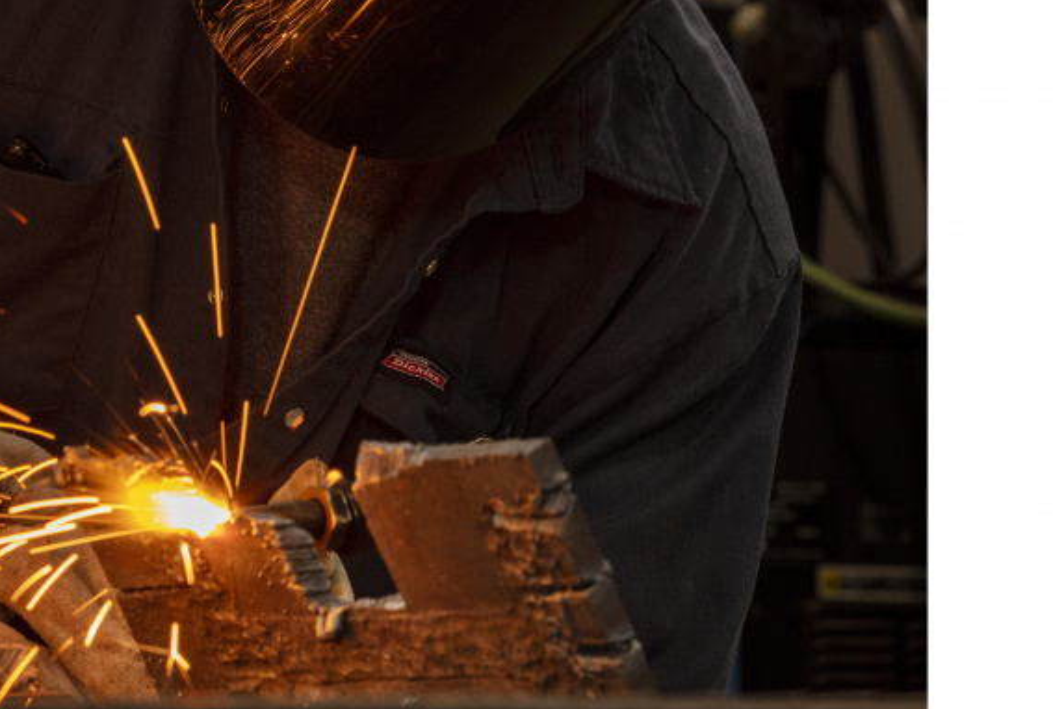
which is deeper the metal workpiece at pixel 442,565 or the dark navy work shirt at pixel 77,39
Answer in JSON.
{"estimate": "dark navy work shirt"}
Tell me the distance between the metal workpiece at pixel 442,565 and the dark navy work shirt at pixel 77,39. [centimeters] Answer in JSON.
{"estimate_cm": 37.6}
